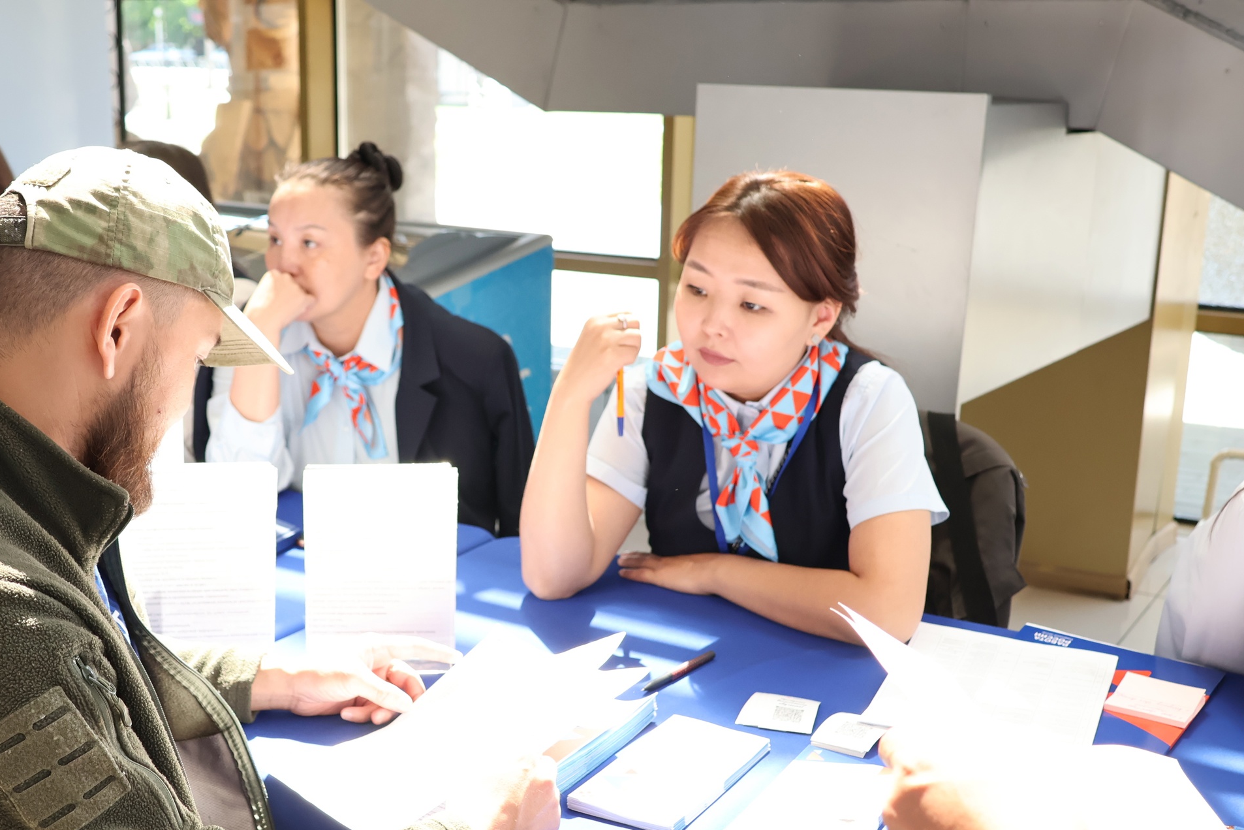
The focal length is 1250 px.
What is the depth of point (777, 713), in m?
1.59
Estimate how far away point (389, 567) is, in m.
1.81
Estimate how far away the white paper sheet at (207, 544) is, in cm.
182.9
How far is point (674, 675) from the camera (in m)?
1.73
